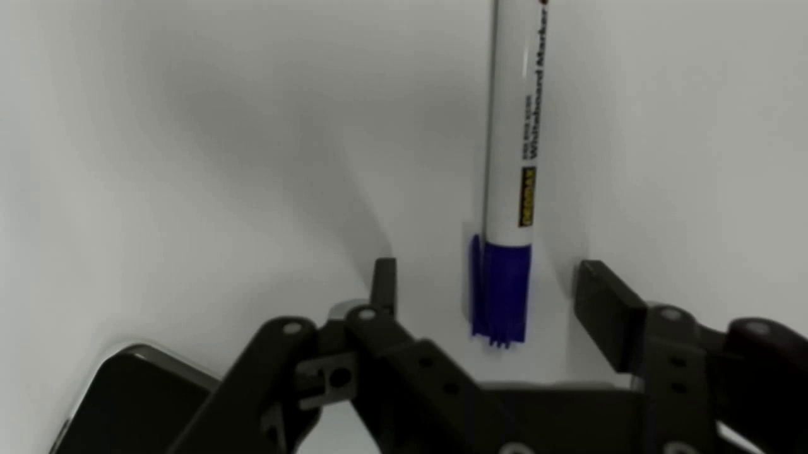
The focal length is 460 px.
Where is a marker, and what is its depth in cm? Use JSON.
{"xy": [500, 256], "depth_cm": 15.5}
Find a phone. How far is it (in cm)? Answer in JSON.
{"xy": [147, 393], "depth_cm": 17.1}
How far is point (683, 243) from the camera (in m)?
0.17
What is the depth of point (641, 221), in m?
0.17
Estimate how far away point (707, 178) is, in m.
0.16
